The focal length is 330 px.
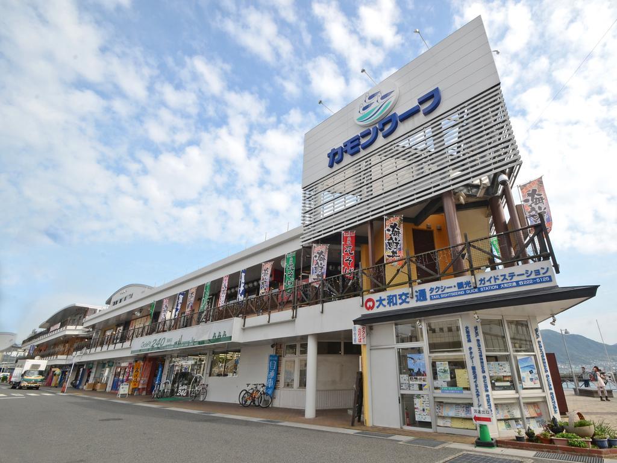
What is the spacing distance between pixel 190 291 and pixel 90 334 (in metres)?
25.7

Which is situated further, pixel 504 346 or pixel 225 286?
pixel 225 286

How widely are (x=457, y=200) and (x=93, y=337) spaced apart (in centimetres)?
3941

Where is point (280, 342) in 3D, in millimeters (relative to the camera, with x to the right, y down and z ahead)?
(-1257, 4959, 14844)

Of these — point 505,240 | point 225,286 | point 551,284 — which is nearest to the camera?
point 551,284

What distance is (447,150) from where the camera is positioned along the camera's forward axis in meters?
10.7

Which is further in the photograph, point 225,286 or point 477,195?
point 225,286

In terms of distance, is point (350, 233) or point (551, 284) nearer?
point (551, 284)

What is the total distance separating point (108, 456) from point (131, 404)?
13.4 m

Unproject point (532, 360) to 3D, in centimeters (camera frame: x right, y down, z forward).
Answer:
(529, 303, 780)

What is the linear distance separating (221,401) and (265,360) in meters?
4.23

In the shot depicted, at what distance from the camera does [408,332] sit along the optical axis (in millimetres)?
8844

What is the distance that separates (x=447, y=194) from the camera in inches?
405

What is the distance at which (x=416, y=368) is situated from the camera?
8.40 m

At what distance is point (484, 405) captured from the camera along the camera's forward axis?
704cm

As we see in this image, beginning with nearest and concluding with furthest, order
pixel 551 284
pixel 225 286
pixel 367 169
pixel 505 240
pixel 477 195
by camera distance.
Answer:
1. pixel 551 284
2. pixel 505 240
3. pixel 477 195
4. pixel 367 169
5. pixel 225 286

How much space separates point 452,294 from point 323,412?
7.17 meters

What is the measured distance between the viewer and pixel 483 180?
35.8 ft

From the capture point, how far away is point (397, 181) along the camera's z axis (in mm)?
11719

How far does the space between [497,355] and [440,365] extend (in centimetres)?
128

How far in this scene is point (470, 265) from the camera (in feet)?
26.9

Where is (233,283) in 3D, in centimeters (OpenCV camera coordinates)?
(-501, 348, 2212)

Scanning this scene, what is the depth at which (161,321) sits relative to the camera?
2250cm
